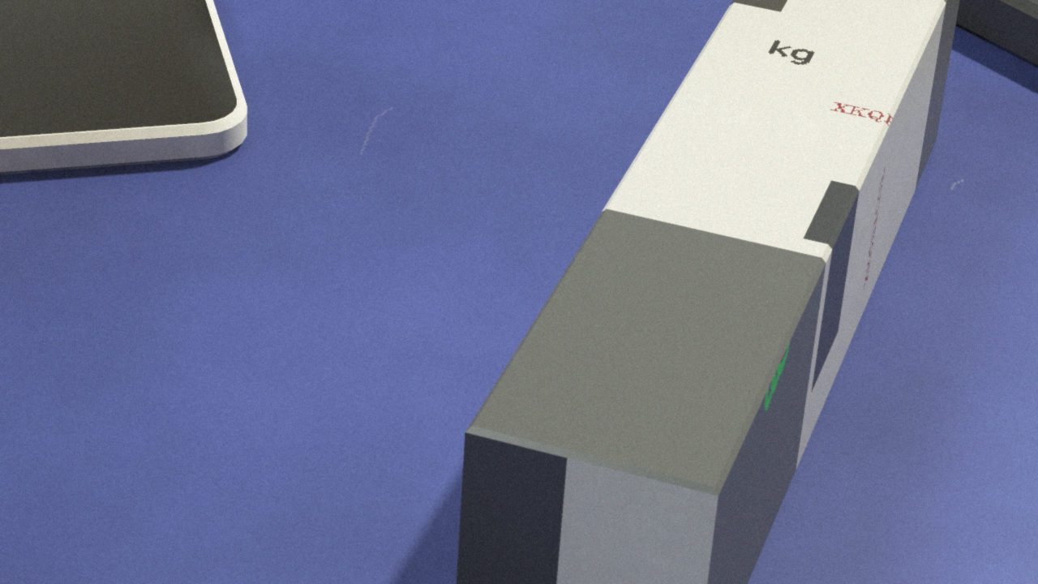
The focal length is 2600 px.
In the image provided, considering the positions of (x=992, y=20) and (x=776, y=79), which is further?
(x=992, y=20)

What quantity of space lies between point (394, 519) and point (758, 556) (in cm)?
5.9

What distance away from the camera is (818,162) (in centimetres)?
43.6

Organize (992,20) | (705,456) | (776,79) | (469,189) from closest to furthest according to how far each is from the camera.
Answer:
(705,456)
(776,79)
(469,189)
(992,20)

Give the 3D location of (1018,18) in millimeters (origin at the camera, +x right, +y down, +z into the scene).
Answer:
(107, -59, 558)

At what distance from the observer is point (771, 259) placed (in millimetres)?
410

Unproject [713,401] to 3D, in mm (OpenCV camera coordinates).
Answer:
(28, 16, 377)

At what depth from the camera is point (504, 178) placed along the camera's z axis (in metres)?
0.51

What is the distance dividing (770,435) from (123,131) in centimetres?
16.4

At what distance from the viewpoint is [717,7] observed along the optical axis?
576 mm

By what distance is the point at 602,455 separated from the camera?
365 millimetres

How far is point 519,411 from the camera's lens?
372mm

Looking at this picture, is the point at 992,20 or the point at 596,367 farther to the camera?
the point at 992,20

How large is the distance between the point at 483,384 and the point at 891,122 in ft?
0.28

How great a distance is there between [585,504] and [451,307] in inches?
4.27

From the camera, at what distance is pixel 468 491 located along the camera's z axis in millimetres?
374

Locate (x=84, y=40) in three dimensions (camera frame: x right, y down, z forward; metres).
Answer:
(-0.089, -0.051, 0.530)

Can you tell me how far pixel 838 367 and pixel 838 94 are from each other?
48 mm

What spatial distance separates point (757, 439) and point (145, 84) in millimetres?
183

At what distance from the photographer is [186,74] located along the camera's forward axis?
0.52 m

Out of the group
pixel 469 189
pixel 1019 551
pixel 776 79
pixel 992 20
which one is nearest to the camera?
pixel 1019 551

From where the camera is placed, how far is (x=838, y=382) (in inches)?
18.03

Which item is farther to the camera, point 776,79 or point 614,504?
point 776,79
